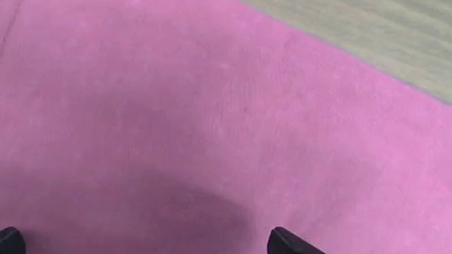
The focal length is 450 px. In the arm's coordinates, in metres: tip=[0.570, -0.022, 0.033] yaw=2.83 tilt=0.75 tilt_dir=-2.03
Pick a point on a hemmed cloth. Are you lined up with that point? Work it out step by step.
Hemmed cloth: pixel (170, 187)
Where the gripper would land if it went straight down: (140, 231)
Error right in the picture ≈ 0.011 m
Error up in the picture ≈ 0.016 m
Picture right, in the arm's axes = (cos(yaw), sin(yaw)) = (cos(2.83), sin(2.83)) = (-0.952, 0.307)
Picture up, in the arm's axes = (-sin(yaw), cos(yaw)) = (-0.307, -0.952)
Move = error right · picture right + error up · picture up = 0.011 · (-0.952, 0.307) + 0.016 · (-0.307, -0.952) = (-0.015, -0.012) m
Goal = tip + move = (0.570, -0.022) + (-0.015, -0.012) = (0.555, -0.034) m
Distance to move = √((-0.015)² + (-0.012)²) = 0.019 m
Lined up (within 0.02 m)? 0.019 < 0.02, so yes
